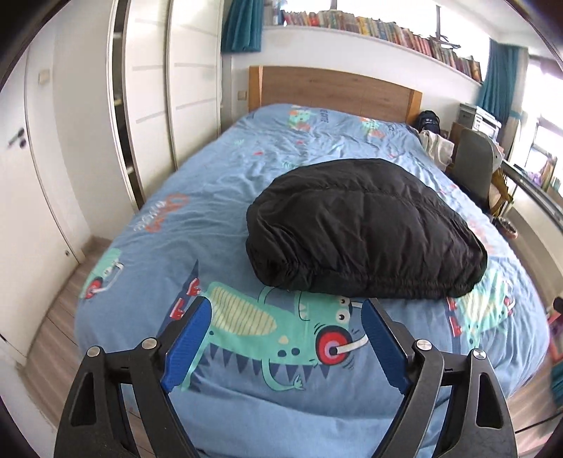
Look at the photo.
Operator: Which has more distance from the camera: the spot at pixel <242, 85> or the spot at pixel <433, 199>?
Robot: the spot at pixel <242, 85>
Operator: The spot at pixel <339, 405> or the spot at pixel <143, 88>: which one is farther away from the camera?
Robot: the spot at pixel <143, 88>
Operator: For this image, determine the depth of the spot at pixel <236, 92>. Measure in millimeters.
Robot: around 1681 millimetres
Operator: How far from the camera would you say the spot at pixel <237, 141> is? Measure in millimeters.
Robot: around 1111 millimetres
Operator: Need depth of the spot at pixel <199, 72> from the camera. Measure in millimeters.
Robot: around 1113 millimetres
Operator: How far is the spot at pixel <143, 88> from the spot at pixel <199, 72>? Measure in millimeters.
Robot: around 582 millimetres
Operator: Distance from the spot at pixel <237, 141> to the spot at pixel <242, 85>? Measure in millimeters.
Robot: around 1031 millimetres
Operator: What's the distance between the spot at pixel <339, 405> and the spot at pixel <433, 199>? Measure in millimeters.
Robot: around 458 millimetres
